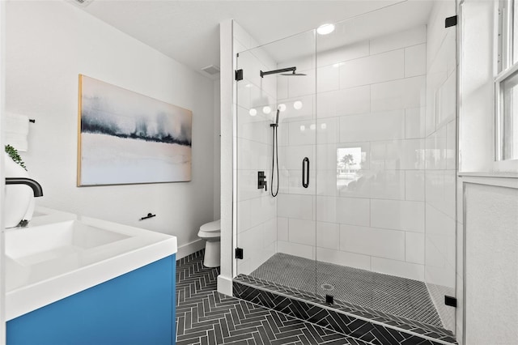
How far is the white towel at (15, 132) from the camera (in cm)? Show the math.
Edges: (18, 114), (18, 151)
Actual size ≈ 26.0 cm
Size in the image = 151 − 114 = 37 px
Focal length ≈ 230 px
Depth = focal length × actual size / size in the image = 230 × 26.0 / 37 = 161.6 cm
